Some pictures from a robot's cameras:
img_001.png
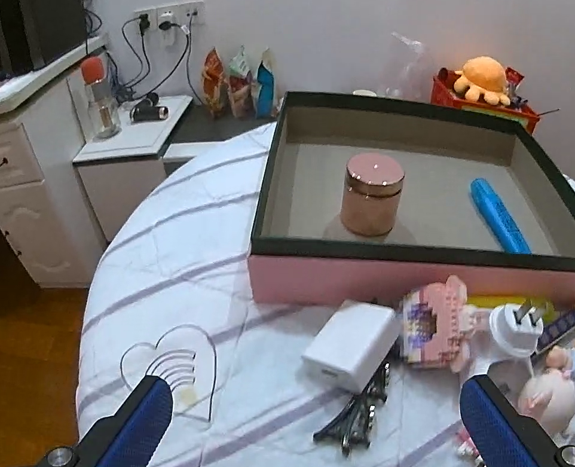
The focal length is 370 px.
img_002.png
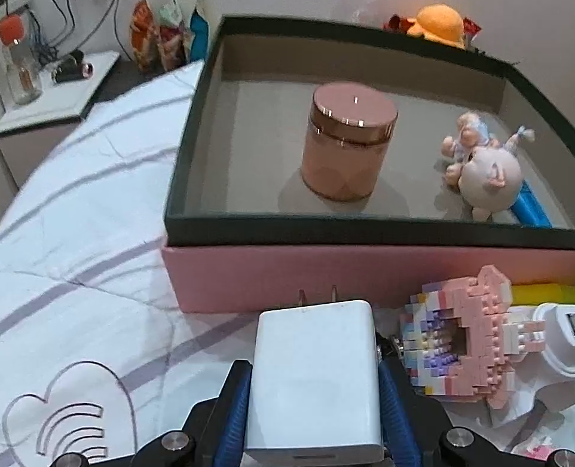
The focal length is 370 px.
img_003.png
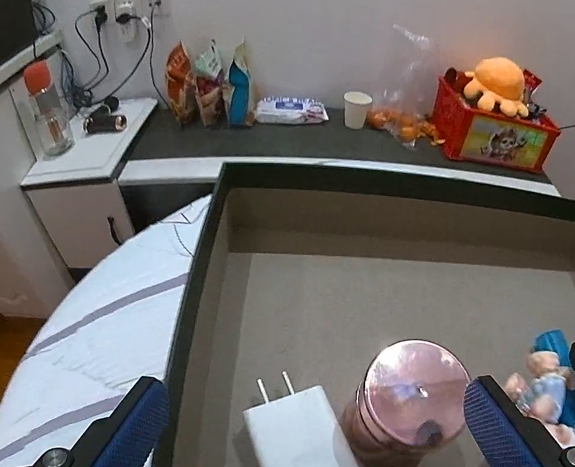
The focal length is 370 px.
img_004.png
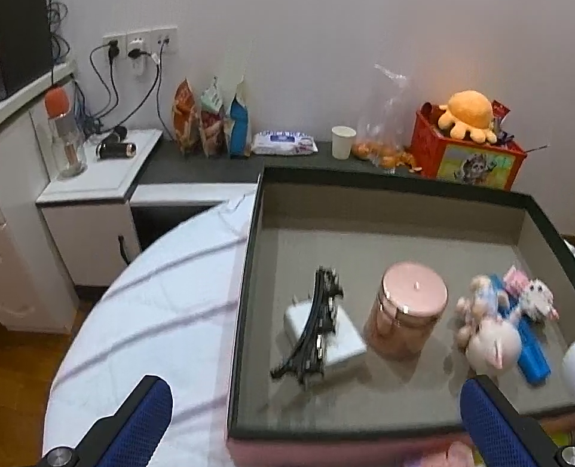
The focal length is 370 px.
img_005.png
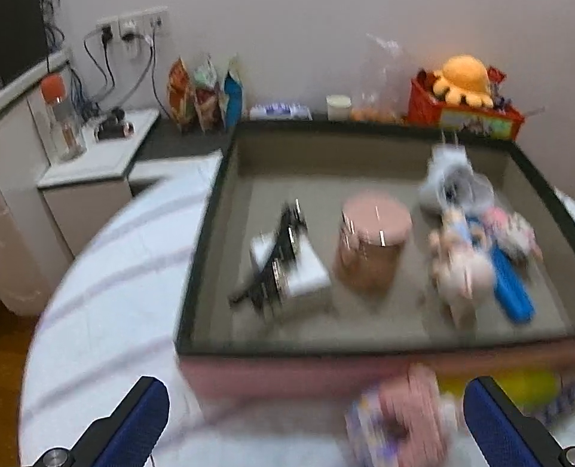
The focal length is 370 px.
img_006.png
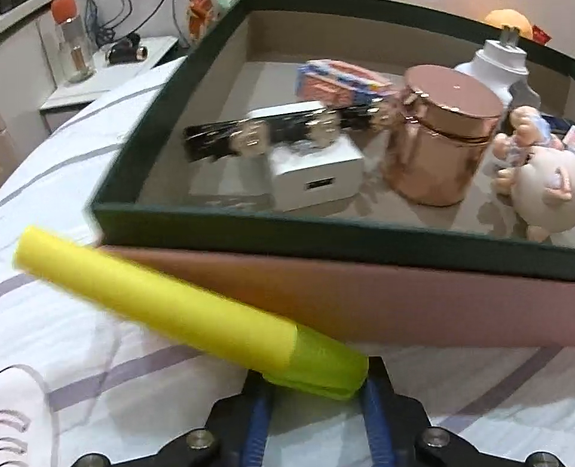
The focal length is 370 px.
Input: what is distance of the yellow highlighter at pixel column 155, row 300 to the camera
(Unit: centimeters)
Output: 8.5cm
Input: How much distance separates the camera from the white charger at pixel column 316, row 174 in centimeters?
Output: 14.8cm
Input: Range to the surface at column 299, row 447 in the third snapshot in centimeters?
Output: 13.4cm
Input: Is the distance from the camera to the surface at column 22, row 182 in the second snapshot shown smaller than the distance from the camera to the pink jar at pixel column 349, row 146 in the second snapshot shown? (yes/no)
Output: No
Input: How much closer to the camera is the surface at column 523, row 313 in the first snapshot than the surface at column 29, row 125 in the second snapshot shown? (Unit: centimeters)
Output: 57.8cm
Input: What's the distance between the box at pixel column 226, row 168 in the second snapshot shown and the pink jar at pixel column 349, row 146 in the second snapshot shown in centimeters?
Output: 7.9cm
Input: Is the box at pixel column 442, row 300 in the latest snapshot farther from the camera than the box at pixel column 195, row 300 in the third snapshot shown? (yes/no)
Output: No
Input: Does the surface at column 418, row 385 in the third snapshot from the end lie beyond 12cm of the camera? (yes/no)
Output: Yes
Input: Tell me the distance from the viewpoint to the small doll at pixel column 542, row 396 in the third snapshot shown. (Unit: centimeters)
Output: 12.6cm
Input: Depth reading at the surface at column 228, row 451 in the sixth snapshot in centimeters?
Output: 7.3cm
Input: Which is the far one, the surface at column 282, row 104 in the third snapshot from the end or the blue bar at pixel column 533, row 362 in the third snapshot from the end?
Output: The surface at column 282, row 104 in the third snapshot from the end
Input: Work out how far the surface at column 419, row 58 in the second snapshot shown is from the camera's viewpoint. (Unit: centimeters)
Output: 30.2cm
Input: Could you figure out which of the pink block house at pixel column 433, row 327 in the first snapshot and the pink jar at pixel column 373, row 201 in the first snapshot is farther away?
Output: The pink jar
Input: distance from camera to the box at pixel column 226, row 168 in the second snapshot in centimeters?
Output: 22.1cm
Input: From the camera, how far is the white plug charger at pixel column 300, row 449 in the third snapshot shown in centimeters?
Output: 13.4cm
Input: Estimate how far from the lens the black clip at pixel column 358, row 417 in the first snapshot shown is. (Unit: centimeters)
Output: 18.3cm
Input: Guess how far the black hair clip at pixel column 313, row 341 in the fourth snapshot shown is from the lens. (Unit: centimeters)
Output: 21.1cm
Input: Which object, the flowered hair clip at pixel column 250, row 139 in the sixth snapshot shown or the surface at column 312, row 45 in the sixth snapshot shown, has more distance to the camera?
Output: The surface at column 312, row 45 in the sixth snapshot shown
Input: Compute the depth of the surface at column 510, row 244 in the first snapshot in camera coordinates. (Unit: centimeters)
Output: 27.8cm
